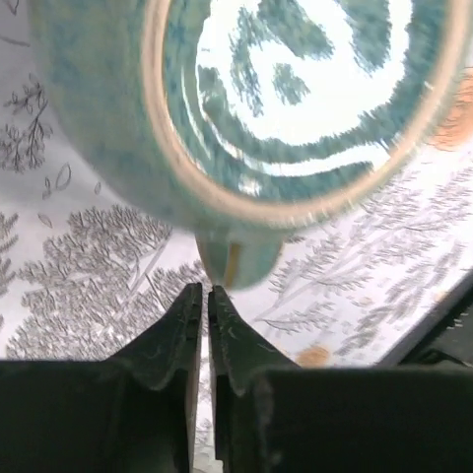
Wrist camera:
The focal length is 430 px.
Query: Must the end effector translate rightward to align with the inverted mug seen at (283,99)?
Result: yep
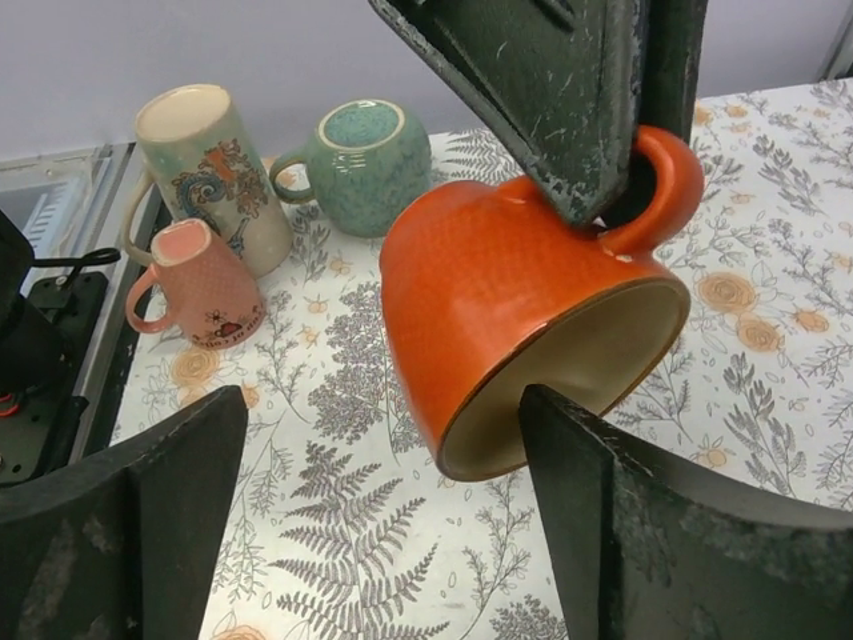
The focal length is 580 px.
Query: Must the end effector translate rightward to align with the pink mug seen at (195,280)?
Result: nope
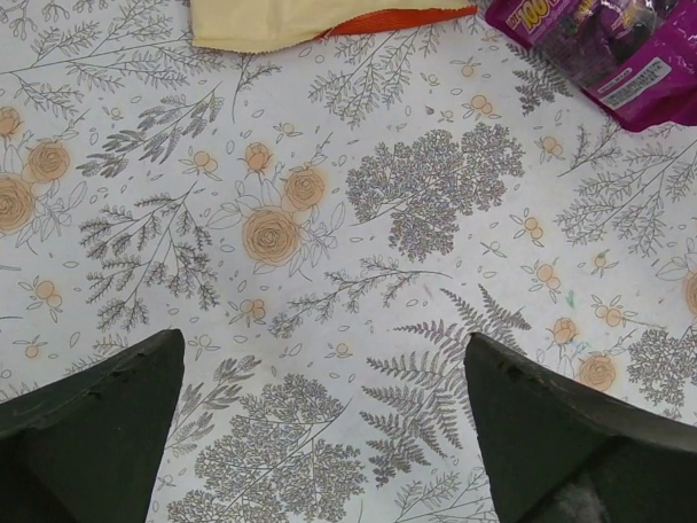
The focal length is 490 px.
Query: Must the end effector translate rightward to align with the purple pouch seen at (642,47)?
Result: yep
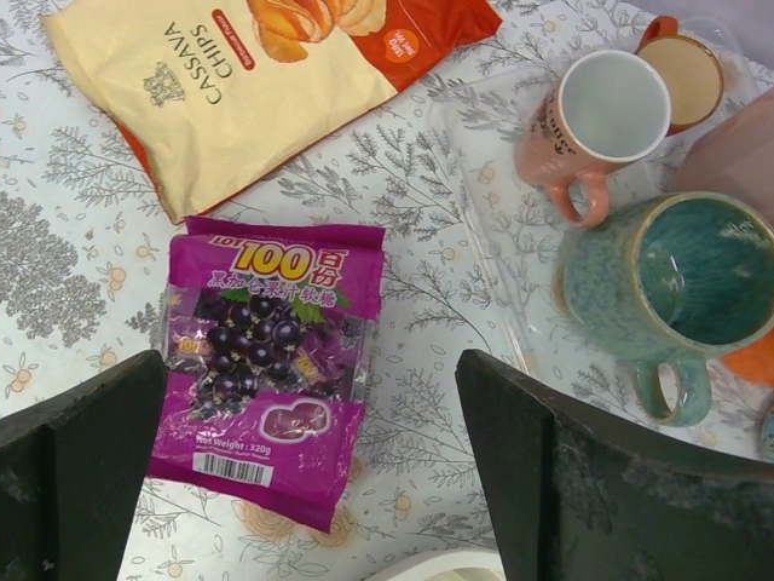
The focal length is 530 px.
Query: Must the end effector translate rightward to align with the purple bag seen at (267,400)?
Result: nope
